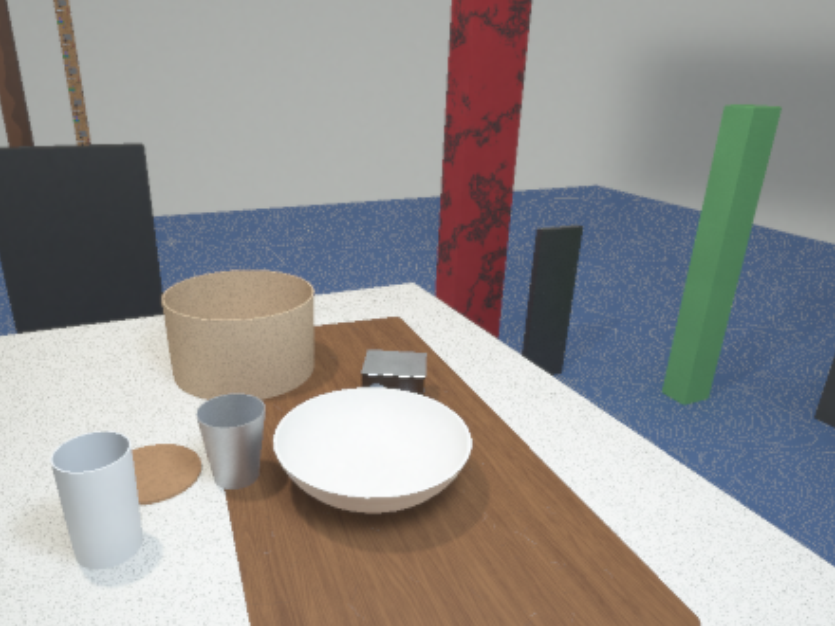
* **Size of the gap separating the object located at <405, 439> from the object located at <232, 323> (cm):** 11.2 cm
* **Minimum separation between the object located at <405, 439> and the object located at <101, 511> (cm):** 12.3 cm
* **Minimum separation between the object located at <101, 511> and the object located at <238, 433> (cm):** 7.3 cm
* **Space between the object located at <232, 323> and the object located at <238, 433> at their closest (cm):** 11.8 cm
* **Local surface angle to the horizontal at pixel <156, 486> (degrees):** 0 deg
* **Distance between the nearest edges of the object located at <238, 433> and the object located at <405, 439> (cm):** 1.2 cm
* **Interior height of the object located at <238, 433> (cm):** 7.3 cm
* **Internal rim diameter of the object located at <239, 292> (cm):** 19.1 cm
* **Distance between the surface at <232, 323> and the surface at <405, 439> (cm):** 24.4 cm
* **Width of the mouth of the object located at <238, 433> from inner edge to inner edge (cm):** 6.3 cm
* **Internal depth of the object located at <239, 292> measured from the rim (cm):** 10.7 cm
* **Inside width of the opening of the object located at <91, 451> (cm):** 5.7 cm
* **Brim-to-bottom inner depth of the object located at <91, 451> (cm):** 9.2 cm
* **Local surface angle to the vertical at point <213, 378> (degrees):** 2 deg
